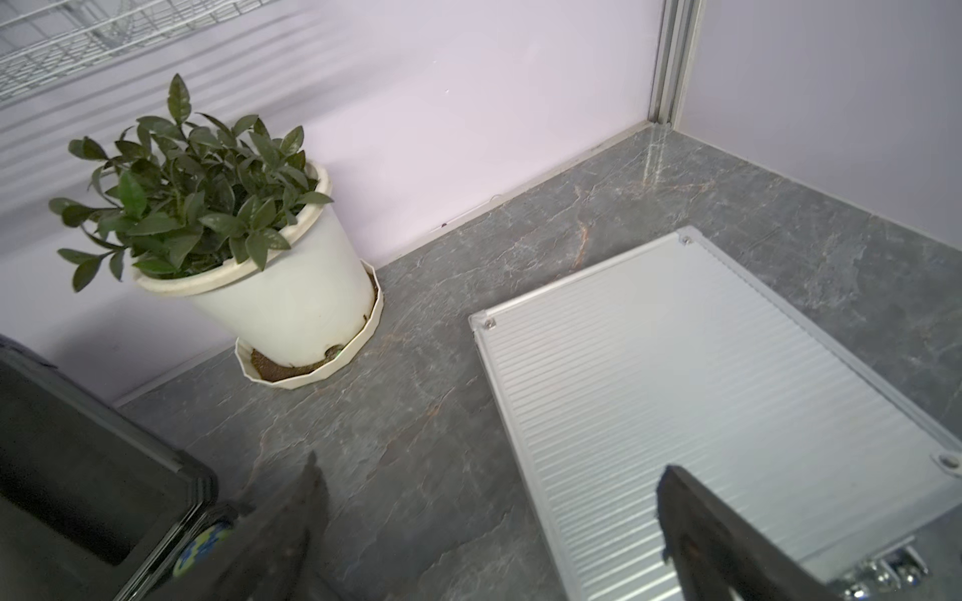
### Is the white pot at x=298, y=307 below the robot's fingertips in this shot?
Nope.

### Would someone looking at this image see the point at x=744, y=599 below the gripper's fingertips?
Yep.

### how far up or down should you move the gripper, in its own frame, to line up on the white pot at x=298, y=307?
Down by 0.056 meters.

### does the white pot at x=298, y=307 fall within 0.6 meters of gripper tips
Yep.

